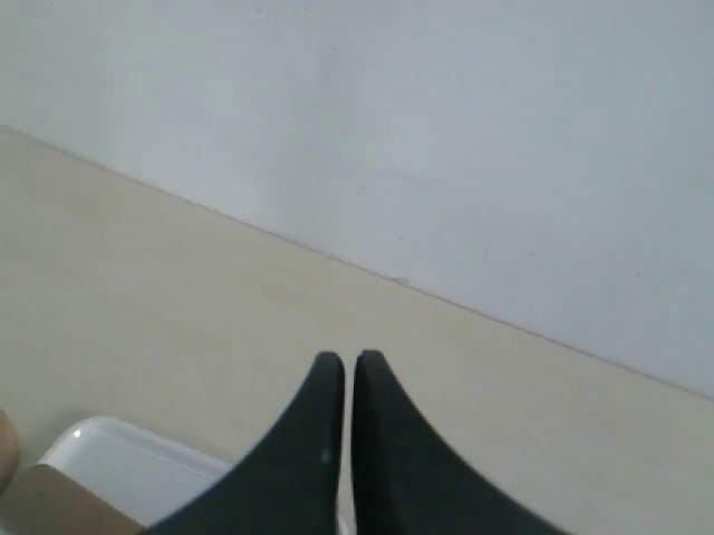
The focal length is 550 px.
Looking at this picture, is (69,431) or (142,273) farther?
(142,273)

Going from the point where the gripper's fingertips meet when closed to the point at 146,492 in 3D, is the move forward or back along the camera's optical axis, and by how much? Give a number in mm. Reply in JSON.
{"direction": "forward", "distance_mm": 346}

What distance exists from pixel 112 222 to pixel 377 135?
408 mm

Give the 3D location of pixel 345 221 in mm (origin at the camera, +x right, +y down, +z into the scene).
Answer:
(-13, -31, 697)

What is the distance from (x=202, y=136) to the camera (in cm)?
72.3

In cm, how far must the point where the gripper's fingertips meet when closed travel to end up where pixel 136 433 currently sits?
45.3

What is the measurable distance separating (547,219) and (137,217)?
1.812 feet

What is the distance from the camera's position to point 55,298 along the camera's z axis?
0.641m

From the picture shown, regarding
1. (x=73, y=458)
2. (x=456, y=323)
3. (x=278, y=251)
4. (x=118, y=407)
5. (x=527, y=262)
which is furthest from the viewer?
(x=278, y=251)

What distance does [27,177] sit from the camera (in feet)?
2.756

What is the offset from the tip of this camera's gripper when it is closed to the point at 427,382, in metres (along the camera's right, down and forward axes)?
(0.078, 0.115, 0.472)

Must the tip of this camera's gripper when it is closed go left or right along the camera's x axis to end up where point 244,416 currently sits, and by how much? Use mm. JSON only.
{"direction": "left", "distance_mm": 107}

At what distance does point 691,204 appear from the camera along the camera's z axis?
1.670 ft

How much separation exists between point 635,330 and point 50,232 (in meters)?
0.732

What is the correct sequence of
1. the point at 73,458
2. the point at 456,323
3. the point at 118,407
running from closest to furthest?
the point at 73,458 < the point at 118,407 < the point at 456,323

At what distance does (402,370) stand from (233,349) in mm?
186

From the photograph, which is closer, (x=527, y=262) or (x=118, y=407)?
(x=118, y=407)

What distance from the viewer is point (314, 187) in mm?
689

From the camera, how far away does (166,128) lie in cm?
74.4

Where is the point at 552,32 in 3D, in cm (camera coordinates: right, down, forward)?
(17.1, -18.5, 48.0)

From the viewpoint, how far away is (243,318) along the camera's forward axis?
64.4 centimetres

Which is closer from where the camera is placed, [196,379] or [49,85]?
[196,379]

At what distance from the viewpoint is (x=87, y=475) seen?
1.547 ft

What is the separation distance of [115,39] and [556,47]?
52.8 centimetres

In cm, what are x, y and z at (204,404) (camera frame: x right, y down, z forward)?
(-14.8, 15.5, 54.3)

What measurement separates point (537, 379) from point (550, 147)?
0.256m

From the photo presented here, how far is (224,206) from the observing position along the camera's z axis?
0.779 metres
